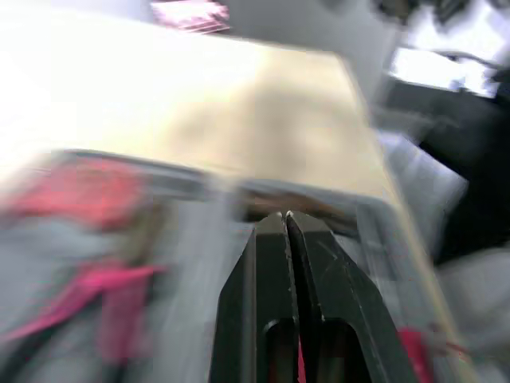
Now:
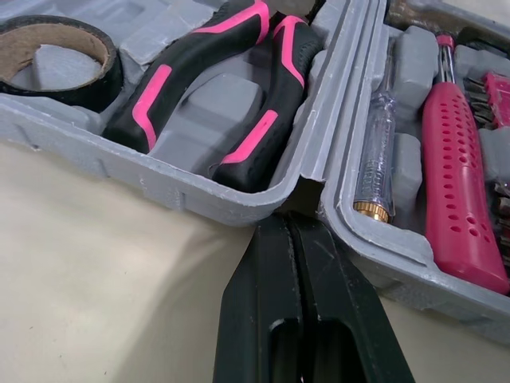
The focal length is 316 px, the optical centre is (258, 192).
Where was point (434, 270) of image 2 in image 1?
out of view
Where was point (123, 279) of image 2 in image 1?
out of view
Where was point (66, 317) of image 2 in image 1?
out of view
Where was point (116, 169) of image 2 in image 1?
out of view
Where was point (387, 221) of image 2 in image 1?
out of view
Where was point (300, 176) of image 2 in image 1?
out of view
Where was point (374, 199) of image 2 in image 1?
out of view
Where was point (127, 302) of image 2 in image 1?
out of view
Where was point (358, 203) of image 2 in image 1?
out of view
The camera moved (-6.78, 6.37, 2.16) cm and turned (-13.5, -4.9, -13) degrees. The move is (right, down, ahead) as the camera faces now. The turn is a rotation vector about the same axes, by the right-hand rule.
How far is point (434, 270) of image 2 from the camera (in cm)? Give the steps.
Match in image 1: out of view, so can't triangulate
Depth ≈ 7.9 cm
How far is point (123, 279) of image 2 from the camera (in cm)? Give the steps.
Match in image 1: out of view, so can't triangulate
Depth ≈ 8.3 cm
